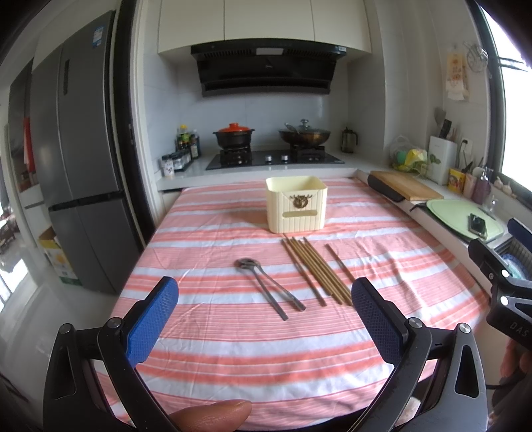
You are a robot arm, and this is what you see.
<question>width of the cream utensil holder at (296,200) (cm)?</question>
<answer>15.9 centimeters</answer>
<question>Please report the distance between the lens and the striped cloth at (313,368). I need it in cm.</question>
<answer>23.7 centimeters</answer>
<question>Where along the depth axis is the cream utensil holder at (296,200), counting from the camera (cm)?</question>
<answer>52.3 centimeters</answer>
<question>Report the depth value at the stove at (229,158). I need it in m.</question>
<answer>1.127 meters</answer>
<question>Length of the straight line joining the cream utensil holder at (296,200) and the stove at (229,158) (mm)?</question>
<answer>730 millimeters</answer>
